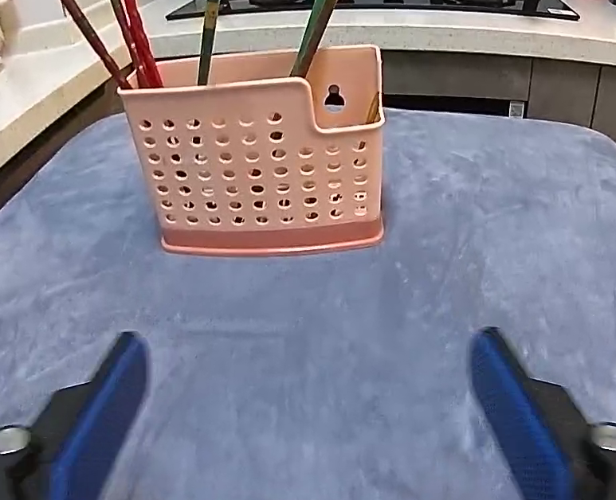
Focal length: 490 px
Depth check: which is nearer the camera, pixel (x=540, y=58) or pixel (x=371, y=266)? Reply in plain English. Pixel (x=371, y=266) is the nearer one.
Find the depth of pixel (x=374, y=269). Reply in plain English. 37.7 centimetres.
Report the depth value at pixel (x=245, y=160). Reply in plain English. Approximately 34.4 centimetres.
